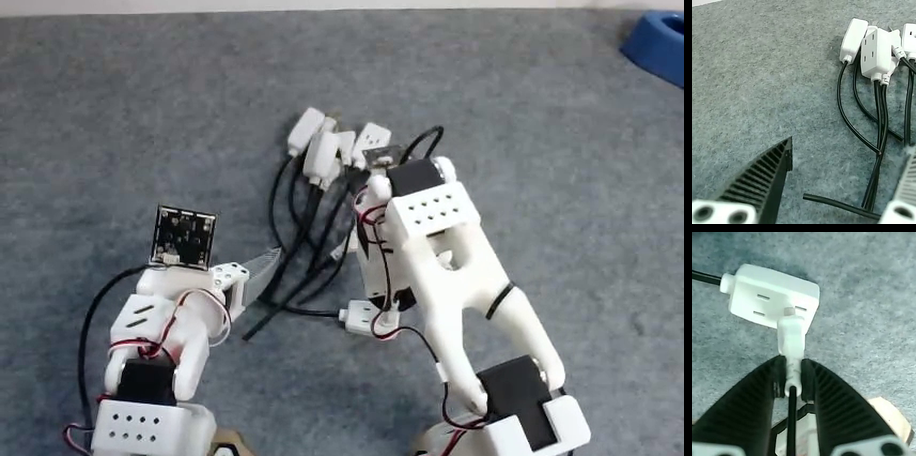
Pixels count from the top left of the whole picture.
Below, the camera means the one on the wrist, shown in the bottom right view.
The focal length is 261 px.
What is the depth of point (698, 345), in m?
0.188
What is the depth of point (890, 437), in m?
0.079
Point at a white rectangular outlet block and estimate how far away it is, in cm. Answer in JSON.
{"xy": [772, 299], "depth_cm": 14.7}
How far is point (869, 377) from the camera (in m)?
0.213
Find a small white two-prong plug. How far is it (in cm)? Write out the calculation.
Position in the image: (791, 334)
Edge pixels: (779, 352), (803, 352)
Size in pixels = 803 − 779 = 24 px
Actual size ≈ 1.3 cm
Depth = focal length × actual size / size in pixels = 261 × 1.3 / 24 = 14.1 cm
